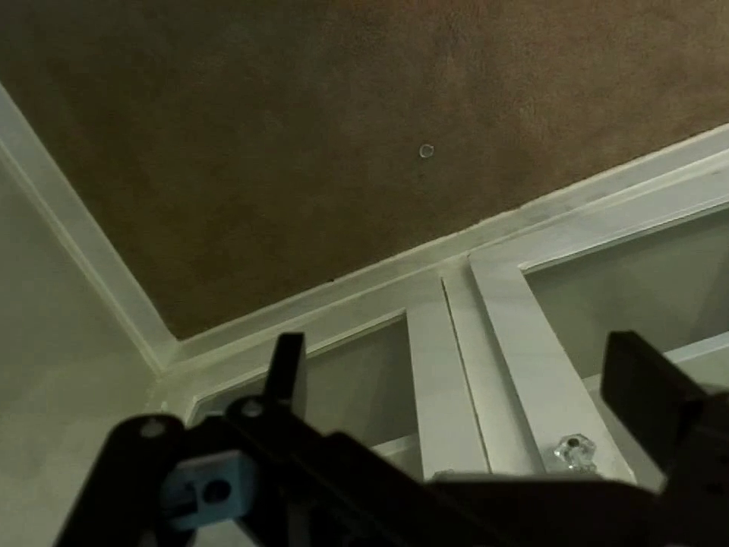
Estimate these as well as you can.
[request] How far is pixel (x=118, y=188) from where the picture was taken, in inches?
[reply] It's roughly 35.5 in from the lens.
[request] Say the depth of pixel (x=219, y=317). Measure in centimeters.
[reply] 100.2 cm.
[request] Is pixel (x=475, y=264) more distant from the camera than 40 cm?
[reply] yes
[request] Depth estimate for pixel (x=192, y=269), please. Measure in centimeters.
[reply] Approximately 96.2 cm.
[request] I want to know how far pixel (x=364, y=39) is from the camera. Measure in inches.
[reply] Pixel (x=364, y=39) sits about 31.7 in away.
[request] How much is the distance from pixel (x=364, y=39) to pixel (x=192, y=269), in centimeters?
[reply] Around 47.1 cm, point to point.
